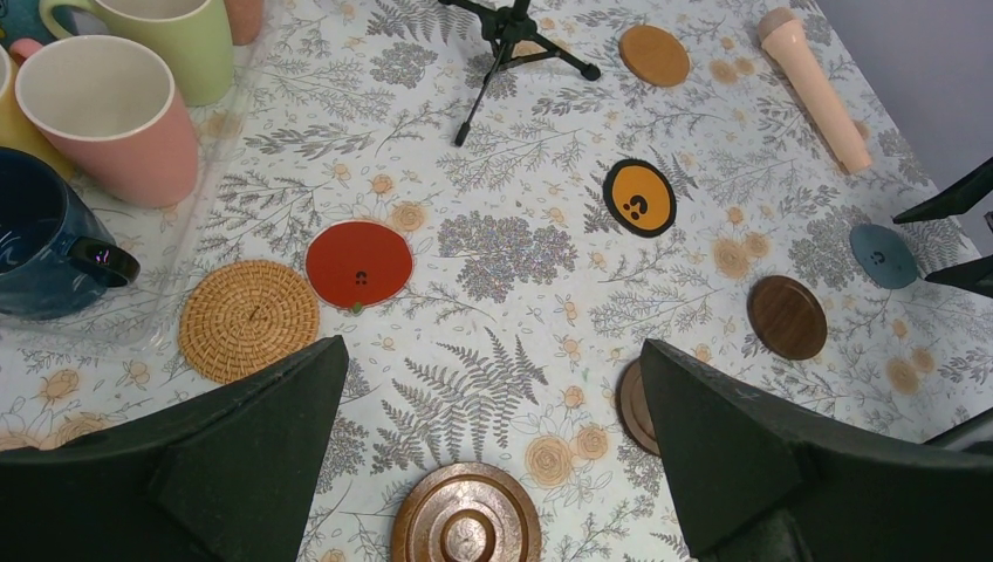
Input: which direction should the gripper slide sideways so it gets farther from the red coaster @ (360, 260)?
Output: right
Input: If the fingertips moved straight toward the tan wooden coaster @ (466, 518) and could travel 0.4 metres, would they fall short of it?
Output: nope
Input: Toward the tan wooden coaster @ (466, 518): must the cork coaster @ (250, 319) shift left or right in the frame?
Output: right
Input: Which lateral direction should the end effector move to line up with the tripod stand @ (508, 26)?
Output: right
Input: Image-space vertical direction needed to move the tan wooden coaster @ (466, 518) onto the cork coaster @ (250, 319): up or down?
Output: up
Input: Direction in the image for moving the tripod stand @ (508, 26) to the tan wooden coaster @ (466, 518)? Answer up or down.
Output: down
